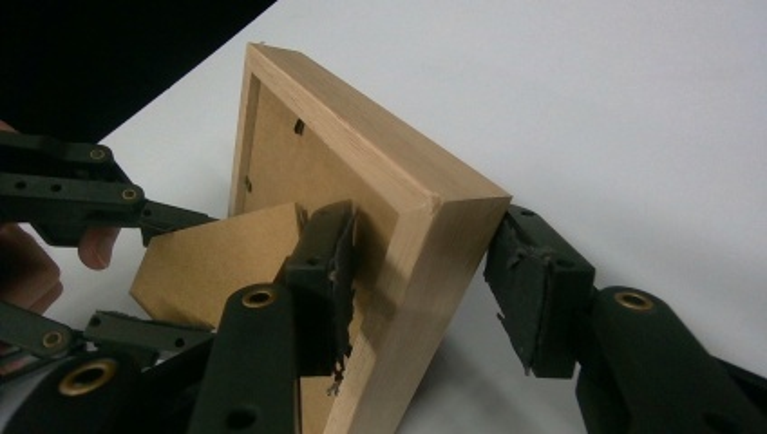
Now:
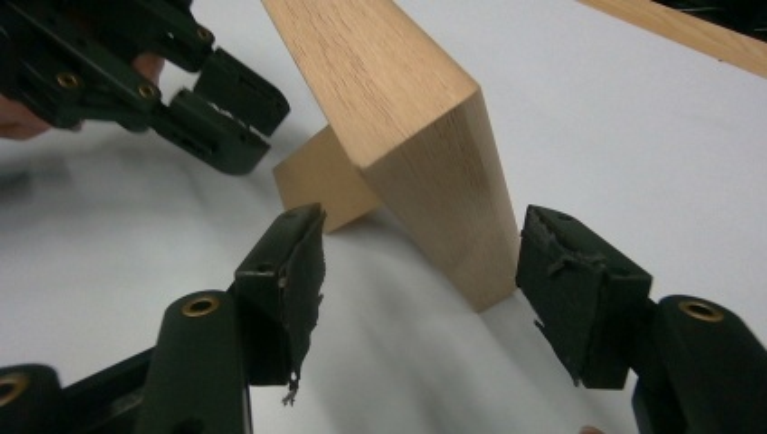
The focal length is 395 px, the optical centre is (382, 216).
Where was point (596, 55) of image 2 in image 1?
[554, 31]
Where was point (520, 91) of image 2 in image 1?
[470, 109]
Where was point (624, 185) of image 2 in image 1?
[599, 197]
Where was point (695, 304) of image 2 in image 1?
on the gripper
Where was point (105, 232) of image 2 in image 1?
hidden
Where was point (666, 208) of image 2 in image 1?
[655, 216]
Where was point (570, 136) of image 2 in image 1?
[530, 150]
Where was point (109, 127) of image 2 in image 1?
[107, 268]
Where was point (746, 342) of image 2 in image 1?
on the gripper
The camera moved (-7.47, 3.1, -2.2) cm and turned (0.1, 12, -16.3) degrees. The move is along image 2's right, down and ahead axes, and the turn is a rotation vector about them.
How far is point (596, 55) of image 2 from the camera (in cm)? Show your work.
Match in image 1: (554, 31)
Lens distortion: small
Without the rotation = (554, 31) rotated by (-0.1, -12, 16.3) degrees = (504, 86)
Disparity in x = 504 - 596 = -92 px
Pixels from centre = 504 - 382 = 122 px
Depth = (focal length * move right - pixels from centre * move ahead) / disparity = (395 * (-7.47) - 122 * (-2.2)) / (-92) = (-2950.65 - (-268.4)) / (-92) = -2682.25 / (-92) = 29.2 cm
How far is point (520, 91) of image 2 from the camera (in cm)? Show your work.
Match in image 1: (470, 109)
Lens distortion: small
Without the rotation = (470, 109) rotated by (-0.1, -12, 16.3) degrees = (412, 130)
Disparity in x = 412 - 520 = -108 px
Pixels from centre = 412 - 382 = 30 px
Depth = (focal length * move right - pixels from centre * move ahead) / disparity = (395 * (-7.47) - 30 * (-2.2)) / (-108) = (-2950.65 - (-66)) / (-108) = -2884.65 / (-108) = 26.7 cm
